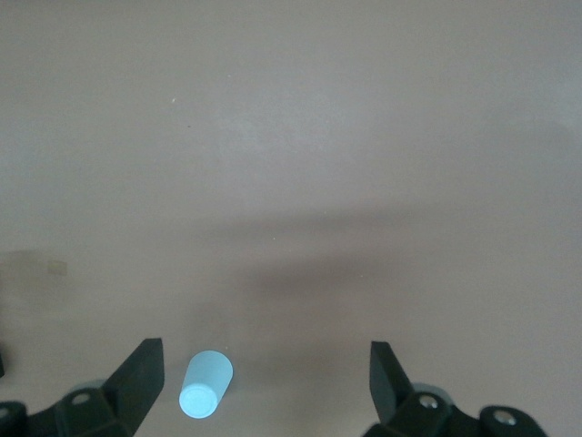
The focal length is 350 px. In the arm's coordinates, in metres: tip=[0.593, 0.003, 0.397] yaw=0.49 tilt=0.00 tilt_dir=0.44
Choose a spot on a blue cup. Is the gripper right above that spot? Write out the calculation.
Blue cup: pixel (209, 373)
Where the gripper would land: (283, 228)
Offset right in the image ~ -0.115 m
Offset up in the image ~ -0.213 m
Image right, in the arm's axes = (cos(yaw), sin(yaw)) = (cos(0.49), sin(0.49)) = (0.882, 0.471)
Image up, in the arm's axes = (-sin(yaw), cos(yaw)) = (-0.471, 0.882)
Move = offset right * image right + offset up * image up = -0.115 * (0.882, 0.471) + (-0.213) * (-0.471, 0.882) = (-0.001, -0.242) m
Goal = tip + move = (0.593, 0.003) + (-0.001, -0.242) = (0.592, -0.239) m
Distance to move = sqrt((-0.001)**2 + (-0.242)**2) = 0.242 m
Lined up (within 0.02 m)? 0.242 >= 0.02, so no
